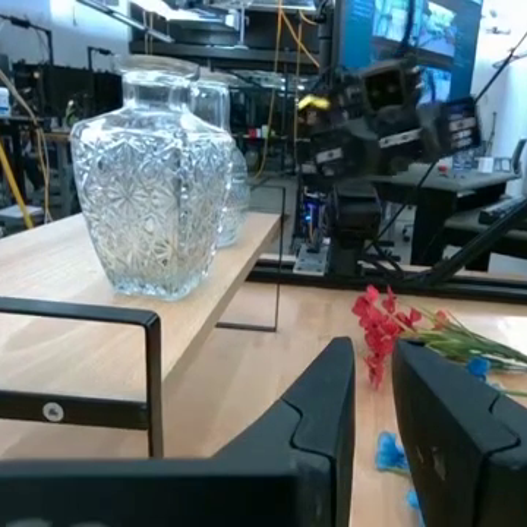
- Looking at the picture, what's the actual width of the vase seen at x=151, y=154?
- 8.3 cm or so.
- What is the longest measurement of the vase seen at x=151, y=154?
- Maybe 13.3 cm.
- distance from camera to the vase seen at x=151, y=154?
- 24.6 cm from the camera.
